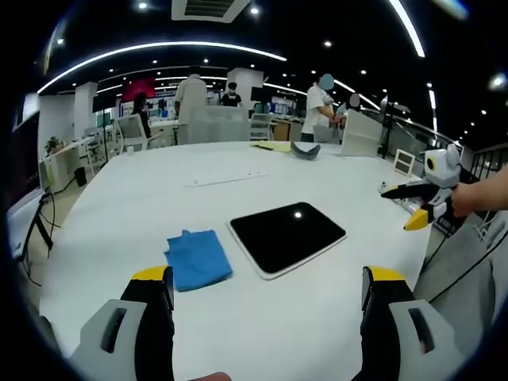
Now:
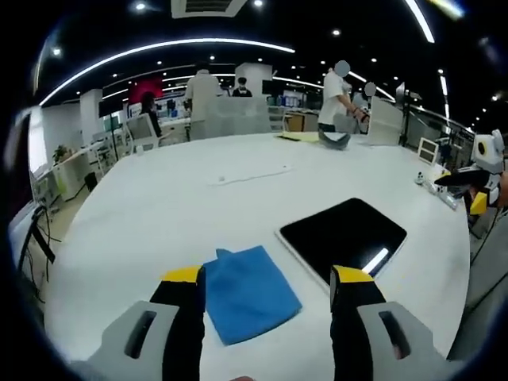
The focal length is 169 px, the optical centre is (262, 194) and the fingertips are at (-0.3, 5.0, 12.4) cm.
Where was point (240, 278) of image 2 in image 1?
[194, 249]
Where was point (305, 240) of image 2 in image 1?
[248, 230]
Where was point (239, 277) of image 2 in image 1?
[193, 248]
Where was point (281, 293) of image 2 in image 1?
[219, 262]
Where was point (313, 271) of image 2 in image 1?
[247, 251]
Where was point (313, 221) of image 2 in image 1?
[259, 217]
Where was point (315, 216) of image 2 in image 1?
[262, 213]
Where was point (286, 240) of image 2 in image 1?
[233, 230]
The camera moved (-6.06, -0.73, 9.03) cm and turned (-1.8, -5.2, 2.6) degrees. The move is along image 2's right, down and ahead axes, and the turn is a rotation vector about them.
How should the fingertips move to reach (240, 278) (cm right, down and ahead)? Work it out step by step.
In image 1: (194, 249)
Lens distortion: small
Without the rotation = (194, 249) rotated by (1.8, 5.2, -2.6) degrees = (214, 244)
Disparity in y = 244 - 278 = -34 px
Pixels from centre = 244 - 194 = 50 px
Depth = (focal length * move down - pixels from centre * move ahead) / disparity = (169 * (-0.73) - 50 * 9.03) / (-34) = (-123.37 - 451.5) / (-34) = -574.87 / (-34) = 16.9 cm
Right of the camera: about -2.4 cm
Down from the camera: about 9.3 cm
From the fingertips = (right, down, depth) - fingertips = (-2.4, 9.3, 16.9) - (-0.3, 5.0, 12.4) = (-2.1, 4.3, 4.5) cm
Between the fingers? no
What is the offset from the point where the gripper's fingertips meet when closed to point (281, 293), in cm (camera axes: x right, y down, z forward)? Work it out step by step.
In image 1: (219, 262)
Lens distortion: too large to triangulate
Depth: about 16.1 cm
Right of the camera: about 2.0 cm
Down from the camera: about 10.8 cm
From the fingertips = (right, down, depth) - fingertips = (2.0, 10.8, 16.1) - (-0.3, 5.0, 12.4) = (2.3, 5.8, 3.7) cm
Between the fingers? no
